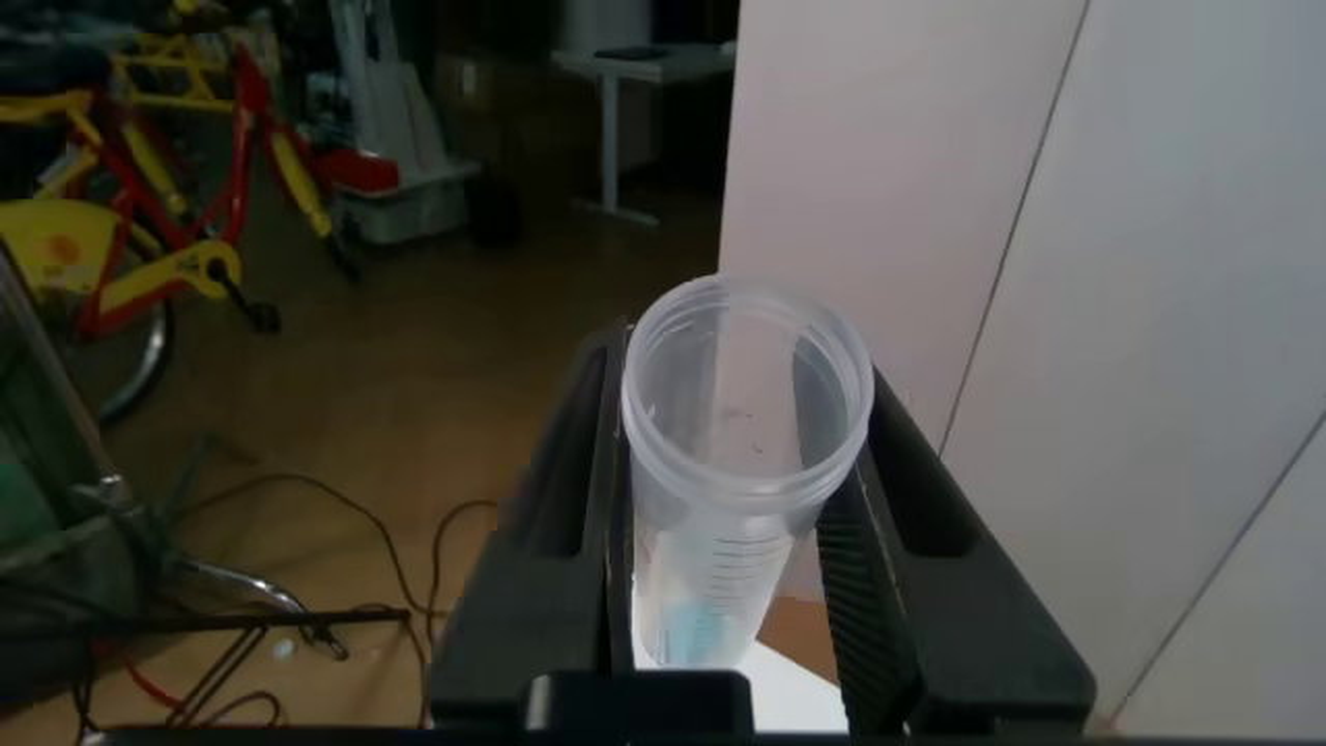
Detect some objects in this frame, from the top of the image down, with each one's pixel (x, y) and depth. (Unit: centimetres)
white table: [682, 63]; 291.4 cm
red and yellow bicycle: [106, 241]; 169.2 cm
black cable: [247, 641]; 125.6 cm
black cable: [81, 684]; 117.7 cm
white table: [786, 697]; 43.5 cm

